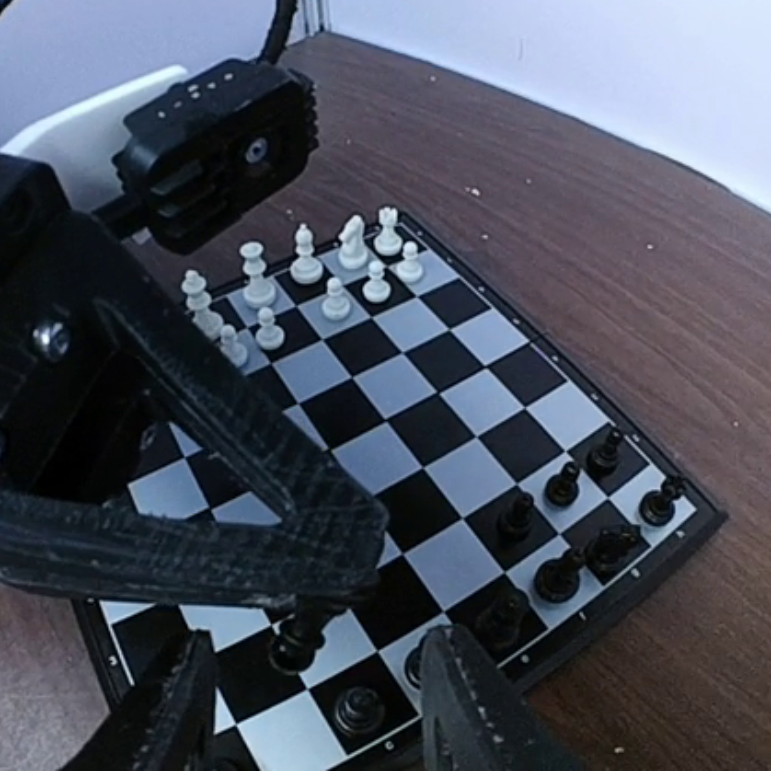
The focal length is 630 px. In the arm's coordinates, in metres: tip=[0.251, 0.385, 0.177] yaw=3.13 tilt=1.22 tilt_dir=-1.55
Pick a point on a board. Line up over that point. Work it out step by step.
Board: at (448, 367)
Going straight down, the gripper lands at: (360, 758)
Gap right in the picture ≈ 0.057 m
Gap up in the picture ≈ 0.189 m
Picture right, in the arm's axes = (cos(yaw), sin(yaw)) = (cos(3.13), sin(3.13)) = (-1.000, 0.012)
Picture up, in the arm's axes = (-sin(yaw), cos(yaw)) = (-0.012, -1.000)
Move = gap right × picture right + gap up × picture up = 0.057 × (-1.000, 0.012) + 0.189 × (-0.012, -1.000) = (-0.059, -0.188) m
Target = tip + move = (0.251, 0.385) + (-0.059, -0.188) = (0.192, 0.197) m
Distance to move = √((-0.059)² + (-0.188)²) = 0.197 m
Lined up before the move (within 0.02 m)? 0.197 ≥ 0.02, so no
